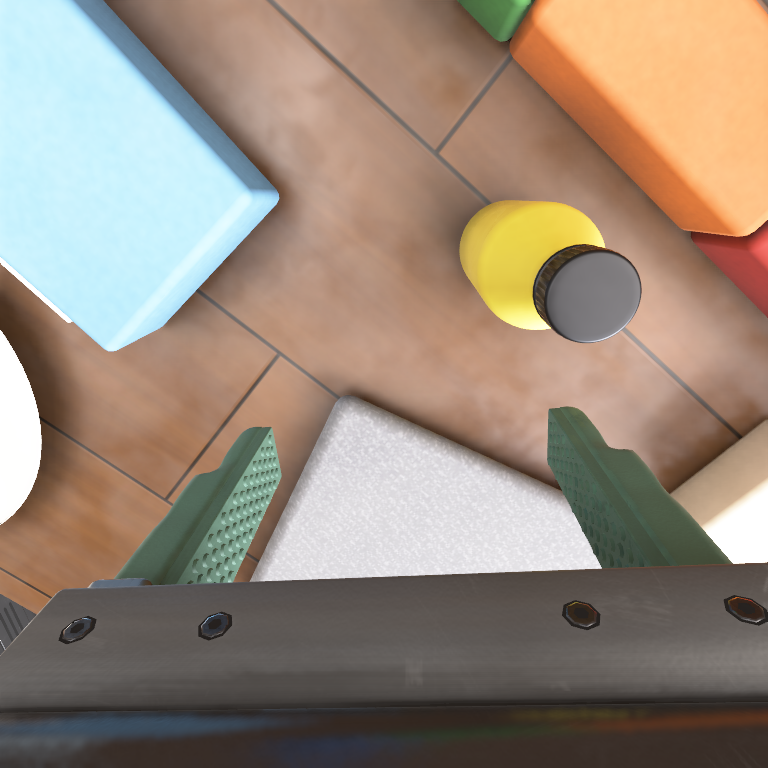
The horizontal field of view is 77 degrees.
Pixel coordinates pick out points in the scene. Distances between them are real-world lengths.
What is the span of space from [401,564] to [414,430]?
0.319ft

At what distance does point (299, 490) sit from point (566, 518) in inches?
6.61

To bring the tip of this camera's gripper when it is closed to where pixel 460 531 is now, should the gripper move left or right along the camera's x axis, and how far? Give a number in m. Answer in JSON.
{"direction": "right", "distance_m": 0.040}

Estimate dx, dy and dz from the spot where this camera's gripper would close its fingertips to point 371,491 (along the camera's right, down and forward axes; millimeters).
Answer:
(-16, 47, 138)

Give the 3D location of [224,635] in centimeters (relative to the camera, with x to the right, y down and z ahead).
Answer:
(-2.2, 3.5, 6.7)

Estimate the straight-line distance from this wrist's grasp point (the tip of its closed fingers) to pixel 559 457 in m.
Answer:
0.048

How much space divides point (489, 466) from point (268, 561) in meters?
0.162

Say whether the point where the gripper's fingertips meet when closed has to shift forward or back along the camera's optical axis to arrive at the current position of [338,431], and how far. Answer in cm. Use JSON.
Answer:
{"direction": "forward", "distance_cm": 12.4}

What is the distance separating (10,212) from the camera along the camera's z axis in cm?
21.6

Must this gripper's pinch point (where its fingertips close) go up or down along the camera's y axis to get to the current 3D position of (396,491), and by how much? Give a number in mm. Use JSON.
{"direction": "down", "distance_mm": 47}

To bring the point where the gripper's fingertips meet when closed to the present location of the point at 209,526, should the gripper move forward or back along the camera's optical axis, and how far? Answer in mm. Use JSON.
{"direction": "back", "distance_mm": 49}

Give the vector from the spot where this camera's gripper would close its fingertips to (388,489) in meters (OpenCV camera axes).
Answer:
(-0.006, 0.045, 0.137)

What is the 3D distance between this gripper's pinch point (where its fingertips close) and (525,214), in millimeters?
91

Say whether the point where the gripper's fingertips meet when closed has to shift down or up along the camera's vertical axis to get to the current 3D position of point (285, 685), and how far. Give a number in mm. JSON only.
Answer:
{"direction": "down", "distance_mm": 17}

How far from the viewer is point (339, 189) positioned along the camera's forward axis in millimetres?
255

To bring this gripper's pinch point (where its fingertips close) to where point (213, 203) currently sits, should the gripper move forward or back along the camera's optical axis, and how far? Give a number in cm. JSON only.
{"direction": "forward", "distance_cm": 4.7}

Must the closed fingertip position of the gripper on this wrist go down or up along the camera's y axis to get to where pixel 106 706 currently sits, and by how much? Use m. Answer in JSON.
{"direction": "down", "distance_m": 0.020}

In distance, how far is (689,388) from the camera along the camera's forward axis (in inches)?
11.15

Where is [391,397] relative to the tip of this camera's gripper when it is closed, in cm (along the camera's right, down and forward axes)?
(-0.4, -1.2, 13.4)

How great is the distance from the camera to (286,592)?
0.073 m
